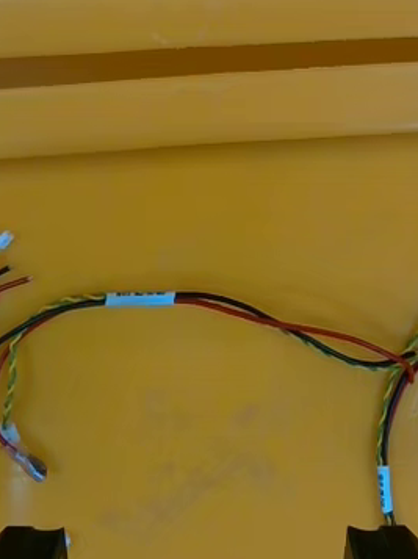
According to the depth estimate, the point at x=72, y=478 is 24.6 cm from the camera.
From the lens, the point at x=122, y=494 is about 24.9 cm away.
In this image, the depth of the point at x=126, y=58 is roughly 12.6 cm.
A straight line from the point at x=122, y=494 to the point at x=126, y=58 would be 18.0 cm long.
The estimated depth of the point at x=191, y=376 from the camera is 22.9 cm.
